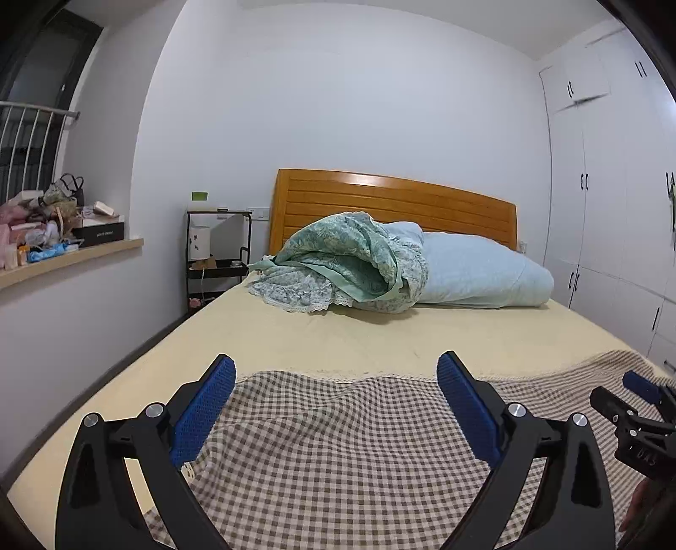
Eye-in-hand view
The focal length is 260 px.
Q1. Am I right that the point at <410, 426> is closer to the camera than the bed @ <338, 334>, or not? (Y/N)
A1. Y.

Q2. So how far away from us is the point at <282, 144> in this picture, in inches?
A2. Approximately 57.2 in.

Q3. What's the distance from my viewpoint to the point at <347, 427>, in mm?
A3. Approximately 328 mm.

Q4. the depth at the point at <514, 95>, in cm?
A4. Approximately 130.9 cm.

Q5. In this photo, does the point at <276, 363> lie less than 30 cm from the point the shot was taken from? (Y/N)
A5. N.

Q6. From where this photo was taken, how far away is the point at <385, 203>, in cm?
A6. Approximately 149.4 cm.

